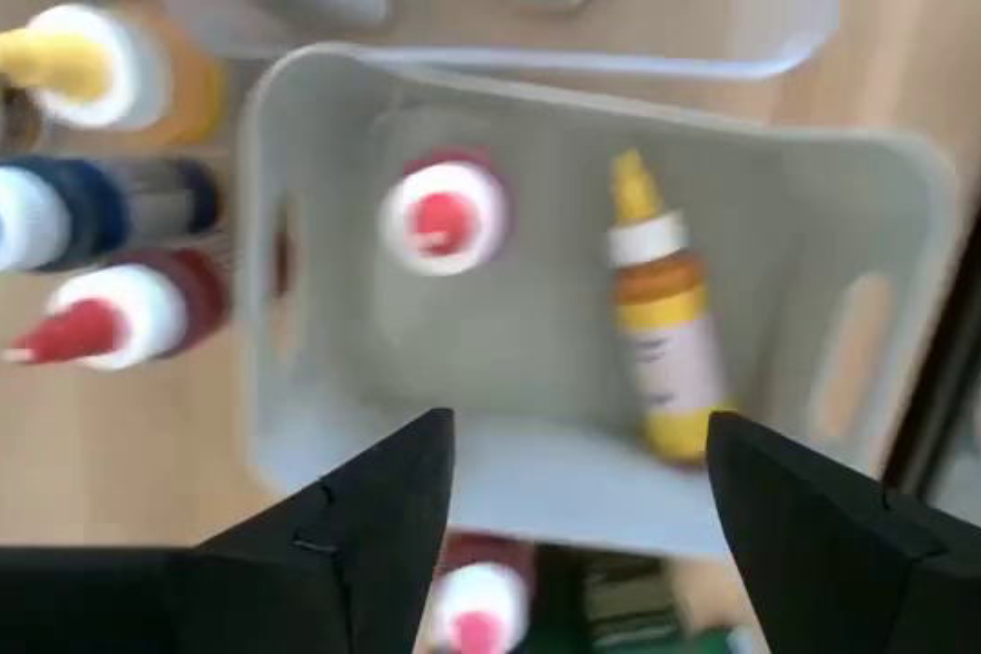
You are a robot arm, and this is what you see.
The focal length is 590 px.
The gap from the gripper tips to the red cap seen at column 77, row 333 is around 5 inches.
Relative to my fingers, the yellow-tipped sauce bottle seen at column 658, row 293 is on my right.
The fingertips would draw even with the yellow-tipped sauce bottle seen at column 658, row 293 after a forward move of 4 inches.
